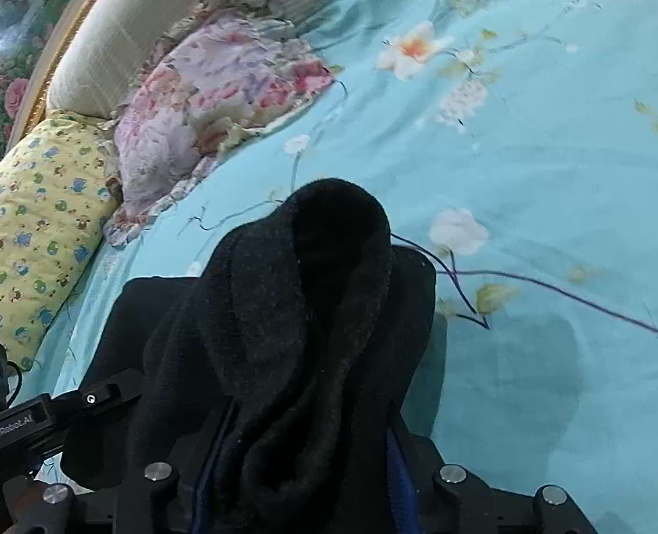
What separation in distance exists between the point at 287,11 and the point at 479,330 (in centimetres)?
53.6

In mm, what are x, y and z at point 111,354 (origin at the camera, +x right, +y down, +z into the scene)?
(-150, 57, 208)

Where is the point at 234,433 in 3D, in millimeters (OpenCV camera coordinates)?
(-25, 45, 87)

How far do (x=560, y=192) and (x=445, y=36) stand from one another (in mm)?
289

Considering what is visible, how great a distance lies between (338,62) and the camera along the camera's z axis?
0.429 m

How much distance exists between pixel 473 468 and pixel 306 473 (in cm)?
6.5

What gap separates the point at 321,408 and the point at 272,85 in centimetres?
44.9

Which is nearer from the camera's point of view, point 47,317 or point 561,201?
point 561,201

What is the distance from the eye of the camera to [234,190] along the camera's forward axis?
0.390 meters

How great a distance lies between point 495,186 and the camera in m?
0.180

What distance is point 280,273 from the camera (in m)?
0.104

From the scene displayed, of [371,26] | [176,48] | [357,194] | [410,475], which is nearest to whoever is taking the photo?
[410,475]

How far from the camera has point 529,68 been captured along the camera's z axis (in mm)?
215

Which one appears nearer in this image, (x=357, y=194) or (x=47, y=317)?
(x=357, y=194)

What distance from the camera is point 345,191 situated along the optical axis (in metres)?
0.120

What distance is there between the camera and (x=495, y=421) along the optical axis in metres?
0.112

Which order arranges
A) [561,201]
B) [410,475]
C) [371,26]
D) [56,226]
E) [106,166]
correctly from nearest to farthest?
1. [410,475]
2. [561,201]
3. [371,26]
4. [56,226]
5. [106,166]

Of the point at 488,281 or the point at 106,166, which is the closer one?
the point at 488,281

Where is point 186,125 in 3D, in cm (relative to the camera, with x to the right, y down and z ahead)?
(-20.3, -21.4, 46.7)

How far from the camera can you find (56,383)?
1.453 feet

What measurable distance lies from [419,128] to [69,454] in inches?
13.35

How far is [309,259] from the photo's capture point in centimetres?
12.1

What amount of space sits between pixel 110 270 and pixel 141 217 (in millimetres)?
112
